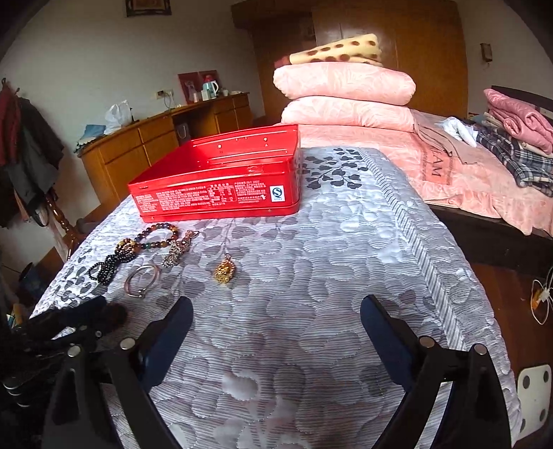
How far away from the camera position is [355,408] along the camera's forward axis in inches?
3.41

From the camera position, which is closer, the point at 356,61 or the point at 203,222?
the point at 203,222

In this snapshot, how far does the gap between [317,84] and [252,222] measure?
86.7 centimetres

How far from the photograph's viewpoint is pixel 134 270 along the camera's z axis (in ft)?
0.70

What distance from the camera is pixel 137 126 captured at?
136.1 cm

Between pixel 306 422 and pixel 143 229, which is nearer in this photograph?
pixel 306 422

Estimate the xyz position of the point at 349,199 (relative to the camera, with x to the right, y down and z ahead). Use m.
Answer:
(0.096, -0.033, 0.276)

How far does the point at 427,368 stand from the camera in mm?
46

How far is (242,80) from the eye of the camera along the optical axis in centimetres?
318.4

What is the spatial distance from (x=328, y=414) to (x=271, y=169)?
22.5 centimetres

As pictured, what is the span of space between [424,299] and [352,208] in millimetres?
145

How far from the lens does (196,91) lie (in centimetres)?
235.6

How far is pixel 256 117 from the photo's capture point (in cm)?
374.6

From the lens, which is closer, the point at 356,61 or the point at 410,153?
the point at 410,153

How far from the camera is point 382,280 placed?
165 millimetres

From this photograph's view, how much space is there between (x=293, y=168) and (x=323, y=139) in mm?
627

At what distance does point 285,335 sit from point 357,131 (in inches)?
35.15

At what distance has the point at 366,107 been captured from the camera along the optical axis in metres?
0.81

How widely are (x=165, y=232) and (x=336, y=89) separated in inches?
35.90

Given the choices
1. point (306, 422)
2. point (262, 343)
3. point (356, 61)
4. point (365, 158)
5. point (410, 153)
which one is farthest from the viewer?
point (356, 61)

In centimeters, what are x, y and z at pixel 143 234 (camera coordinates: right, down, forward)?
(-18.9, 1.2, 26.9)

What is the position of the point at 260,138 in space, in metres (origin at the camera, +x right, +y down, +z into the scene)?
(-0.034, -0.182, 0.432)

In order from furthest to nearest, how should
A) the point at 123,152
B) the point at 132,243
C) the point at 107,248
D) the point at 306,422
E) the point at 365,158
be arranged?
the point at 123,152 → the point at 365,158 → the point at 107,248 → the point at 132,243 → the point at 306,422
